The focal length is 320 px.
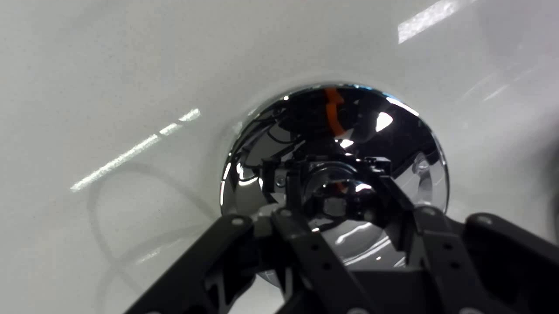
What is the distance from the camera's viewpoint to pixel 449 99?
179 mm

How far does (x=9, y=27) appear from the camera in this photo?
0.565ft

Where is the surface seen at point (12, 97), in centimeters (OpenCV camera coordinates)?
(-15.4, -3.6, 18.4)

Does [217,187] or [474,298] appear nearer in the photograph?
[474,298]

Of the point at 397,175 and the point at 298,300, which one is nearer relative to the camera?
the point at 298,300

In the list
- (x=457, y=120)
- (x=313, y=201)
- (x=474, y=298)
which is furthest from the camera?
(x=457, y=120)

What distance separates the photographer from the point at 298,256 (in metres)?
0.093

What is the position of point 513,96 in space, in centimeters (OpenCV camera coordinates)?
(12.8, -3.5, 17.7)

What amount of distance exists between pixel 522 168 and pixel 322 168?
12.3cm

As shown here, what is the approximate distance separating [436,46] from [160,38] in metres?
0.147

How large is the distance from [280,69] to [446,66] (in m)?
0.089

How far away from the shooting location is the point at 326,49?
17.2 centimetres

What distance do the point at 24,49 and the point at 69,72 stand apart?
0.025 m

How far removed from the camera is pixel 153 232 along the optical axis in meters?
0.211

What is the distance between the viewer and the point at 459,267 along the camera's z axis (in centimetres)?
8.9

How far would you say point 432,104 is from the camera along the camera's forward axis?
0.590 feet

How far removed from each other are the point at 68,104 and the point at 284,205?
0.466ft

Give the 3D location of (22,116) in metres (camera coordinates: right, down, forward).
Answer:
(-0.151, -0.025, 0.188)

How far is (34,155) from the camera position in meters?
0.195

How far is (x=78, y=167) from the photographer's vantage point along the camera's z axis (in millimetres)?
197

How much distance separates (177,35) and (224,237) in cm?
11.7

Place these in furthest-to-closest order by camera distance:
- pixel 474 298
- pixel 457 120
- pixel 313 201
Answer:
pixel 457 120
pixel 313 201
pixel 474 298
